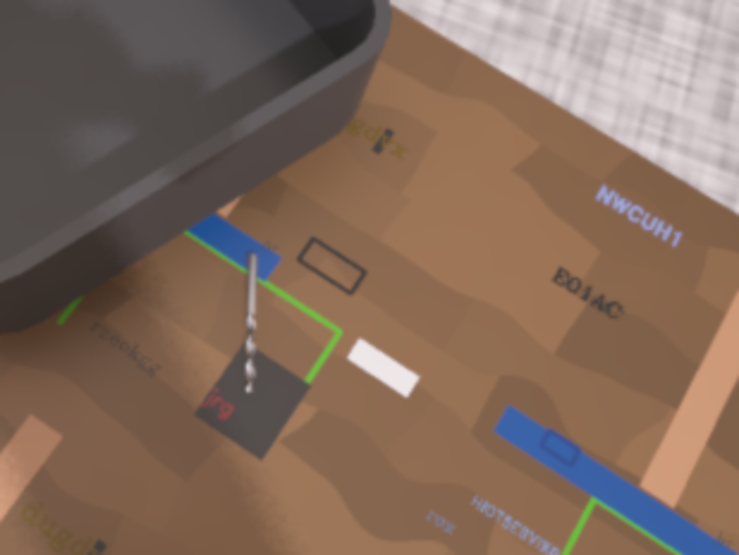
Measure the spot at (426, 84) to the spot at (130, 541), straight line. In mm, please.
Estimated: 232mm.
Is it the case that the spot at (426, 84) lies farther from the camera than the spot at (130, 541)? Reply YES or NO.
YES.
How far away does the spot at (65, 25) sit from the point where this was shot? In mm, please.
About 386mm.
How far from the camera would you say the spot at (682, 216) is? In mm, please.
The depth is 422mm.
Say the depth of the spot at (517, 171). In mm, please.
I'd say 412mm.
